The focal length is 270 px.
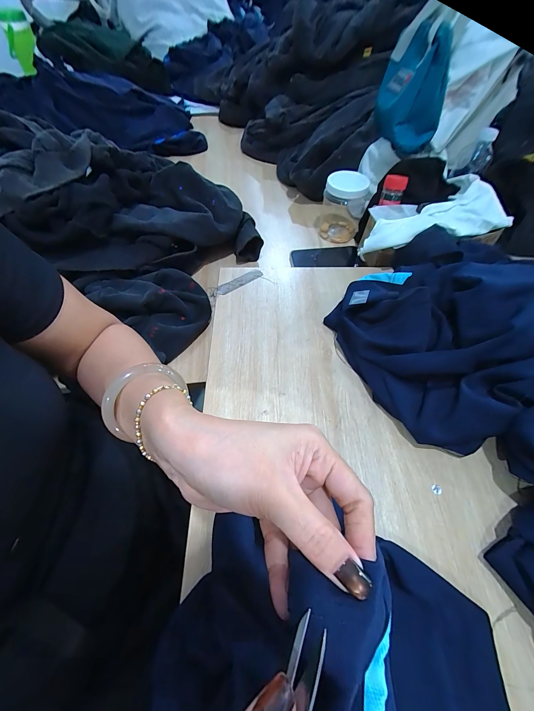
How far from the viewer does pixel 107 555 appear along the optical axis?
0.269m

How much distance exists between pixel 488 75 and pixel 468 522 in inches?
29.92

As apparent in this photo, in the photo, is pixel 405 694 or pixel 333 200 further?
pixel 333 200

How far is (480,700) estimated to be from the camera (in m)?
0.235

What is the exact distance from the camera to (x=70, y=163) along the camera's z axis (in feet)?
1.502

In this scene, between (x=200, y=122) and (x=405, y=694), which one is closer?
(x=405, y=694)

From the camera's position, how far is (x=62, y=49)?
3.247 feet

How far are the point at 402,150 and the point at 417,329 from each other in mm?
438

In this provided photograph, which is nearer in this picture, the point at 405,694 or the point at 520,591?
the point at 405,694

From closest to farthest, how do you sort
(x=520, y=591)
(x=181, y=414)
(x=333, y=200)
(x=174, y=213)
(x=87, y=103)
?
(x=181, y=414) → (x=520, y=591) → (x=174, y=213) → (x=333, y=200) → (x=87, y=103)

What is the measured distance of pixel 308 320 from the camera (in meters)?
0.479

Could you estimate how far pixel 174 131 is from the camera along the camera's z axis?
0.846 meters

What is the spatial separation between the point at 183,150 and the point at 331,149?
1.562ft

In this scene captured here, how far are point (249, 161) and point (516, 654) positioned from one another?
117.9 cm

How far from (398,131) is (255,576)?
2.595 ft

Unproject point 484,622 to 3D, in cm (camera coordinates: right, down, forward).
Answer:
(21.6, 26.5, 27.0)

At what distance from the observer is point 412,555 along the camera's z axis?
0.973 feet

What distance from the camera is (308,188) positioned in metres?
0.739

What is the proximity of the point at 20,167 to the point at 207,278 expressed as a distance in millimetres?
348

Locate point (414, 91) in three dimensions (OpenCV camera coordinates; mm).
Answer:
(286, -512, 530)

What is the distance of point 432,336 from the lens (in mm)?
396

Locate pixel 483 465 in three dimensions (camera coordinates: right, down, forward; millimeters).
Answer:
(282, 144, 356)

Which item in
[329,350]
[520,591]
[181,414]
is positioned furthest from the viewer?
[329,350]
